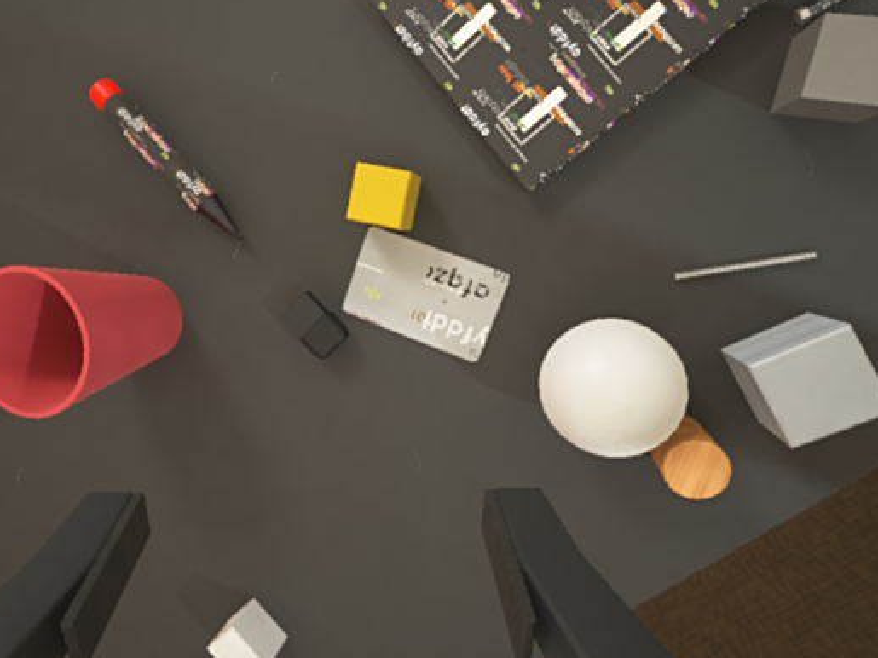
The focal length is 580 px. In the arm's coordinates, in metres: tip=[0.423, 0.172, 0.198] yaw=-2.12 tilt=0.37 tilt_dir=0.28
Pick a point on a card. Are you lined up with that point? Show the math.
Card: pixel (425, 294)
Going straight down, the gripper lands at: (458, 327)
Error right in the picture ~ -0.019 m
Error up in the picture ~ 0.019 m
Picture right, in the arm's axes = (cos(yaw), sin(yaw)) = (cos(-2.12), sin(-2.12)) = (-0.522, -0.853)
Picture up, in the arm's axes = (-sin(yaw), cos(yaw)) = (0.853, -0.522)
Move = error right * picture right + error up * picture up = -0.019 * (-0.522, -0.853) + 0.019 * (0.853, -0.522) = (0.026, 0.006) m
Target = tip + move = (0.423, 0.172) + (0.026, 0.006) = (0.449, 0.178) m
Length of the move = sqrt(0.026**2 + 0.006**2) = 0.027 m
Lined up (within 0.02 m)? 0.027 >= 0.02, so no
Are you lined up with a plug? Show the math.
Plug: pixel (316, 326)
Going straight down, the gripper lands at: (458, 327)
Error right in the picture ~ -0.081 m
Error up in the picture ~ 0.001 m
Picture right, in the arm's axes = (cos(yaw), sin(yaw)) = (cos(-2.12), sin(-2.12)) = (-0.522, -0.853)
Picture up, in the arm's axes = (-sin(yaw), cos(yaw)) = (0.853, -0.522)
Move = error right * picture right + error up * picture up = -0.081 * (-0.522, -0.853) + 0.001 * (0.853, -0.522) = (0.043, 0.069) m
Target = tip + move = (0.423, 0.172) + (0.043, 0.069) = (0.466, 0.241) m
Length of the move = sqrt(0.043**2 + 0.069**2) = 0.081 m
Lined up (within 0.02 m)? 0.081 >= 0.02, so no
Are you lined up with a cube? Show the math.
Cube: pixel (384, 196)
Going straight down, the gripper lands at: (458, 327)
Error right in the picture ~ -0.036 m
Error up in the picture ~ 0.073 m
Picture right, in the arm's axes = (cos(yaw), sin(yaw)) = (cos(-2.12), sin(-2.12)) = (-0.522, -0.853)
Picture up, in the arm's axes = (-sin(yaw), cos(yaw)) = (0.853, -0.522)
Move = error right * picture right + error up * picture up = -0.036 * (-0.522, -0.853) + 0.073 * (0.853, -0.522) = (0.081, -0.007) m
Target = tip + move = (0.423, 0.172) + (0.081, -0.007) = (0.504, 0.165) m
Length of the move = sqrt(0.081**2 + (-0.007)**2) = 0.081 m
Lined up (within 0.02 m)? 0.081 >= 0.02, so no
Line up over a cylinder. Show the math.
Cylinder: pixel (693, 461)
Going straight down, the gripper lands at: (458, 327)
Error right in the picture ~ 0.115 m
Error up in the picture ~ -0.053 m
Picture right, in the arm's axes = (cos(yaw), sin(yaw)) = (cos(-2.12), sin(-2.12)) = (-0.522, -0.853)
Picture up, in the arm's axes = (-sin(yaw), cos(yaw)) = (0.853, -0.522)
Move = error right * picture right + error up * picture up = 0.115 * (-0.522, -0.853) + (-0.053) * (0.853, -0.522) = (-0.105, -0.070) m
Target = tip + move = (0.423, 0.172) + (-0.105, -0.070) = (0.318, 0.102) m
Length of the move = sqrt((-0.105)**2 + (-0.070)**2) = 0.126 m
Lined up before the move (within 0.02 m)? 0.126 >= 0.02, so no
